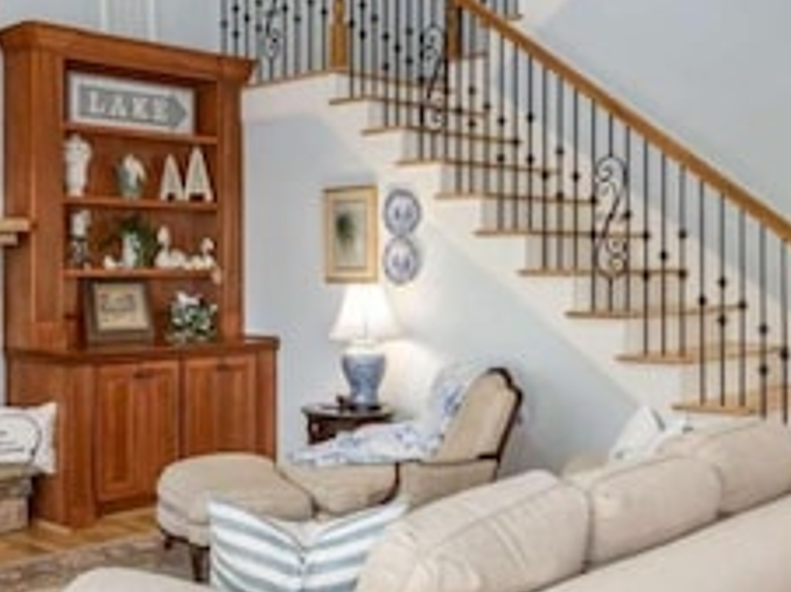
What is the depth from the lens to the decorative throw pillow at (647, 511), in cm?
244.7
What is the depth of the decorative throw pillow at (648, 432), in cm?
403.3
